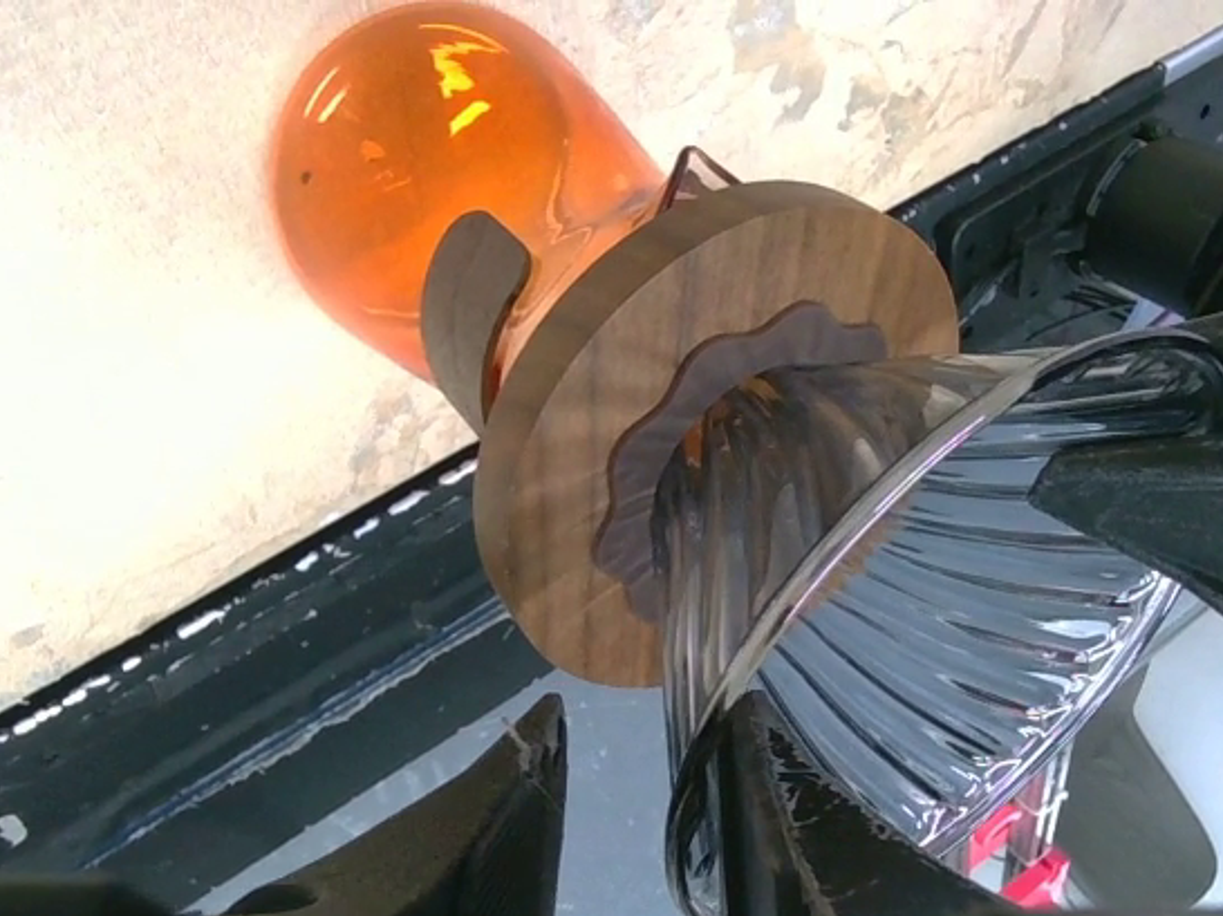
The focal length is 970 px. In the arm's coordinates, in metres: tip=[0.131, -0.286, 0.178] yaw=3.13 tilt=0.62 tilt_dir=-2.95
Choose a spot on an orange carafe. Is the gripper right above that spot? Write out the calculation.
Orange carafe: pixel (446, 122)
Spot straight below the gripper: (572, 606)
Gap right in the image ≈ 0.038 m (measured parallel to the ground, though from here the point appears left of the landing spot)
Gap up in the image ≈ 0.041 m
Image right, in the arm's axes = (cos(yaw), sin(yaw)) = (cos(3.13), sin(3.13)) = (-1.000, 0.012)
Image up, in the arm's axes = (-sin(yaw), cos(yaw)) = (-0.012, -1.000)
Move = gap right * image right + gap up * image up = 0.038 * (-1.000, 0.012) + 0.041 * (-0.012, -1.000) = (-0.038, -0.041) m
Goal = tip + move = (0.131, -0.286) + (-0.038, -0.041) = (0.093, -0.327) m
Length of the move = sqrt((-0.038)^2 + (-0.041)^2) = 0.056 m
Lined up (within 0.02 m)? 0.056 >= 0.02, so no
